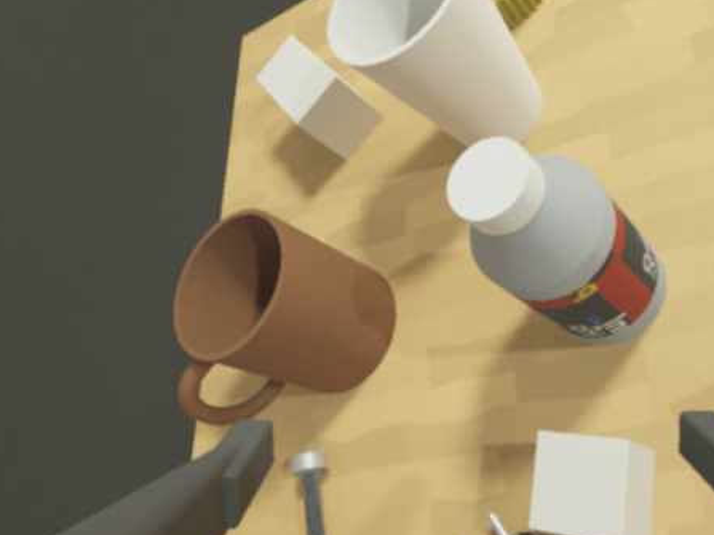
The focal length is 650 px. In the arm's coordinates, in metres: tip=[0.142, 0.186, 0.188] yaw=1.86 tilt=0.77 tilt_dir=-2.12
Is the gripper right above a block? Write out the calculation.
Block: at (593, 489)
Going straight down, the gripper lands at: (665, 486)
Offset right in the image ≈ -0.017 m
Offset up in the image ≈ -0.002 m
Image right, in the arm's axes = (cos(yaw), sin(yaw)) = (cos(1.86), sin(1.86)) = (-0.285, 0.958)
Image up, in the arm's axes = (-sin(yaw), cos(yaw)) = (-0.958, -0.285)
Move = offset right × image right + offset up × image up = -0.017 × (-0.285, 0.958) + (-0.002) × (-0.958, -0.285) = (0.007, -0.016) m
Target = tip + move = (0.142, 0.186) + (0.007, -0.016) = (0.149, 0.170) m
Length of the move = √(0.007² + (-0.016)²) = 0.017 m
Lined up (within 0.02 m)? 0.017 < 0.02, so yes
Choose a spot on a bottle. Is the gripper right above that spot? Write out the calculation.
Bottle: at (558, 241)
Going straight down, the gripper lands at: (665, 486)
Offset right in the image ≈ -0.001 m
Offset up in the image ≈ 0.071 m
Image right, in the arm's axes = (cos(yaw), sin(yaw)) = (cos(1.86), sin(1.86)) = (-0.285, 0.958)
Image up, in the arm's axes = (-sin(yaw), cos(yaw)) = (-0.958, -0.285)
Move = offset right × image right + offset up × image up = -0.001 × (-0.285, 0.958) + 0.071 × (-0.958, -0.285) = (-0.068, -0.021) m
Target = tip + move = (0.142, 0.186) + (-0.068, -0.021) = (0.074, 0.165) m
Length of the move = √((-0.068)² + (-0.021)²) = 0.071 m
Lined up (within 0.02 m)? 0.071 ≥ 0.02, so no
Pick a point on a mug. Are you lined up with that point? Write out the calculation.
Mug: at (302, 324)
Going straight down, the gripper lands at: (665, 486)
Offset right in the image ≈ -0.141 m
Offset up in the image ≈ 0.077 m
Image right, in the arm's axes = (cos(yaw), sin(yaw)) = (cos(1.86), sin(1.86)) = (-0.285, 0.958)
Image up, in the arm's axes = (-sin(yaw), cos(yaw)) = (-0.958, -0.285)
Move = offset right × image right + offset up × image up = -0.141 × (-0.285, 0.958) + 0.077 × (-0.958, -0.285) = (-0.034, -0.157) m
Target = tip + move = (0.142, 0.186) + (-0.034, -0.157) = (0.108, 0.029) m
Length of the move = √((-0.034)² + (-0.157)²) = 0.161 m
Lined up (within 0.02 m)? 0.161 ≥ 0.02, so no
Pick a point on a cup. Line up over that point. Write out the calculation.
Cup: at (449, 53)
Going straight down, the gripper lands at: (665, 486)
Offset right in the image ≈ -0.043 m
Offset up in the image ≈ 0.178 m
Image right, in the arm's axes = (cos(yaw), sin(yaw)) = (cos(1.86), sin(1.86)) = (-0.285, 0.958)
Image up, in the arm's axes = (-sin(yaw), cos(yaw)) = (-0.958, -0.285)
Move = offset right × image right + offset up × image up = -0.043 × (-0.285, 0.958) + 0.178 × (-0.958, -0.285) = (-0.158, -0.092) m
Target = tip + move = (0.142, 0.186) + (-0.158, -0.092) = (-0.016, 0.094) m
Length of the move = √((-0.158)² + (-0.092)²) = 0.183 m
Lined up before moving (within 0.02 m)? 0.183 ≥ 0.02, so no
